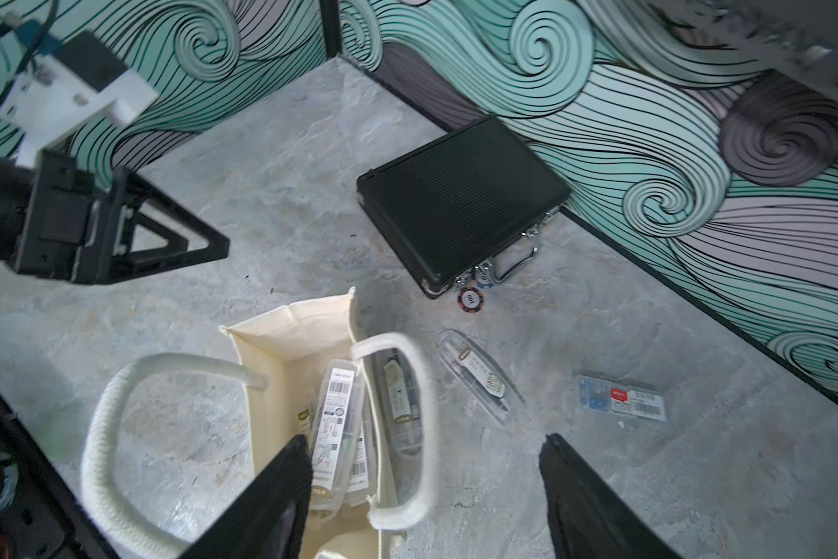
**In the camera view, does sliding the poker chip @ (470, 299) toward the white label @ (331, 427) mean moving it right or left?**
Left.

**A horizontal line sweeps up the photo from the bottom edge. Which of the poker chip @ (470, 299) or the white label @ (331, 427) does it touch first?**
The white label.

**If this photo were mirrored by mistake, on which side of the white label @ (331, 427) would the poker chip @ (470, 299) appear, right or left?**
Left.

